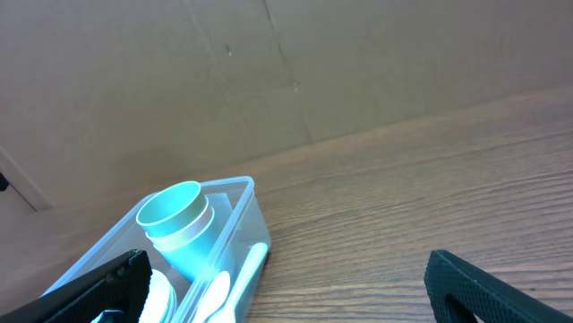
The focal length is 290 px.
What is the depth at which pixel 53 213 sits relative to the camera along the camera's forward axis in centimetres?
82.5

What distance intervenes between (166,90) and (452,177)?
0.560m

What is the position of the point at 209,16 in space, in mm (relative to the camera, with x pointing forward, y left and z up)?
(538, 138, 267)

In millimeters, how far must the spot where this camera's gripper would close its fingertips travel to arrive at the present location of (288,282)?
251

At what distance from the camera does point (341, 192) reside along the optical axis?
1.445 ft

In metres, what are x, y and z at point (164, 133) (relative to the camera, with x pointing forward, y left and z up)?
(0.675, 0.279, 0.063)

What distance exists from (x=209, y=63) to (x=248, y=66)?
7.9cm

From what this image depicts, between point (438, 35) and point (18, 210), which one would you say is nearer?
point (438, 35)

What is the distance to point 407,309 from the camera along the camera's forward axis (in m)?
0.253

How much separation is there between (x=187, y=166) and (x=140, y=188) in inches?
6.28

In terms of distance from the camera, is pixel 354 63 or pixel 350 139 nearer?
pixel 354 63

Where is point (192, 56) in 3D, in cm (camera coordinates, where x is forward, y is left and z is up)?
(57.9, 18.4, 20.8)

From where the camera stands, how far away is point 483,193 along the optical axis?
341 mm

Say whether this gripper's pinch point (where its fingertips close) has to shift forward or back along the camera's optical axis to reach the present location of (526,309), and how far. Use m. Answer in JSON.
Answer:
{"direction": "back", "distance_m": 0.036}

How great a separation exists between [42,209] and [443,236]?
1.065 metres

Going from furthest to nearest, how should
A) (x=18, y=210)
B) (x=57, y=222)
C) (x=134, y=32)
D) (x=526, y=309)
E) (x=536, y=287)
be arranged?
(x=18, y=210)
(x=57, y=222)
(x=134, y=32)
(x=536, y=287)
(x=526, y=309)

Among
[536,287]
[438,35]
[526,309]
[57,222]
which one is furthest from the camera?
[57,222]

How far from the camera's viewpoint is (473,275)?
73mm

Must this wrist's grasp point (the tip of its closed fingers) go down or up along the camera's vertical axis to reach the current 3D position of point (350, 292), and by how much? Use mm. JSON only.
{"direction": "down", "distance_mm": 96}

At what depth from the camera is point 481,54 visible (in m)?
0.504

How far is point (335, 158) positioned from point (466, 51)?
29.4 centimetres

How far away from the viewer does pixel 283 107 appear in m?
0.604

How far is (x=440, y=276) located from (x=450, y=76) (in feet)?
1.788

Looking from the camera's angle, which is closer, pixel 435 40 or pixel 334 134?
pixel 435 40

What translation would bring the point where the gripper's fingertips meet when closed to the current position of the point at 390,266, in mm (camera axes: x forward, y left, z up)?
(203, -110, -74)

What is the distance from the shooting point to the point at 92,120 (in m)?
0.687

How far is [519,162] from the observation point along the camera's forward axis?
36.3 centimetres
